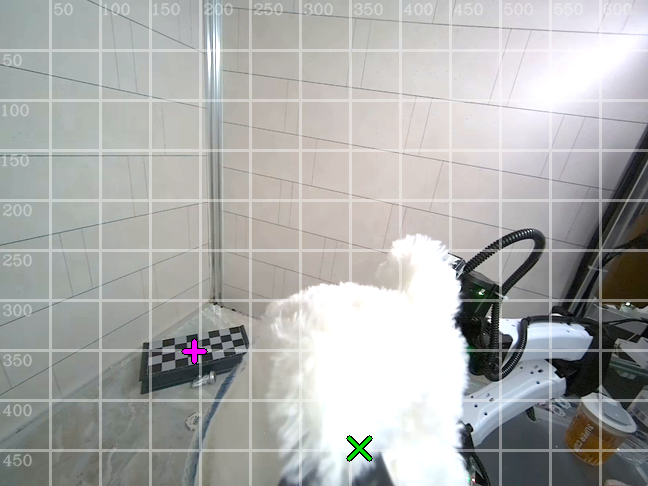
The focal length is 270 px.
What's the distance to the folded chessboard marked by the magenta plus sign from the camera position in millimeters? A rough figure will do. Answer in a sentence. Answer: The estimated depth of the folded chessboard marked by the magenta plus sign from the camera is 695 millimetres.
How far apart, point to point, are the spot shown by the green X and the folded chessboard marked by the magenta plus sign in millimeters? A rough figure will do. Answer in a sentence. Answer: Taking depth into account, the spot shown by the green X and the folded chessboard marked by the magenta plus sign are 749 millimetres apart.
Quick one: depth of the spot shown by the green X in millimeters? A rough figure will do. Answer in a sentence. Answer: In this image, the depth of the spot shown by the green X is roughly 62 millimetres.
